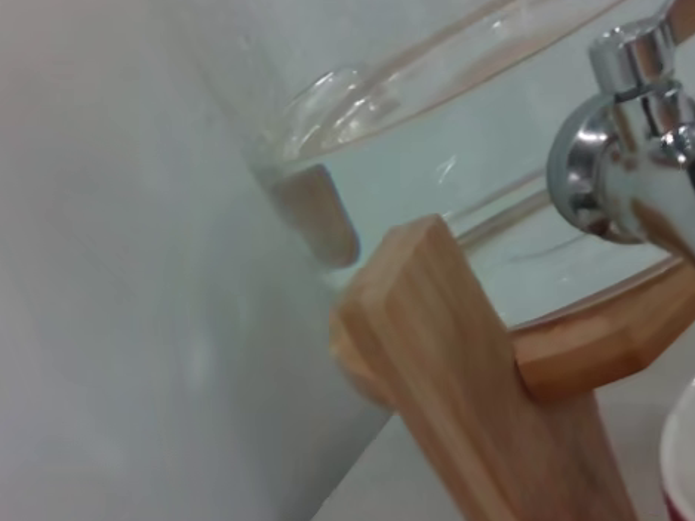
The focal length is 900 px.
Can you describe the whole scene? A clear glass dispenser with some clear liquid in it sits on a light brown wooden stand, and its chrome tap is at the right. A plain pale grey surface fills the left side. The rim of a white object with a bit of red shows at the lower right edge.
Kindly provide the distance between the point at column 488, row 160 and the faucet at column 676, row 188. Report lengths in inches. 2.0
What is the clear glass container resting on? It is resting on a wooden stand.
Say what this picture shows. A tilted close-up of a clear glass drink dispenser with a shiny metal tap, held up by a wooden stand.
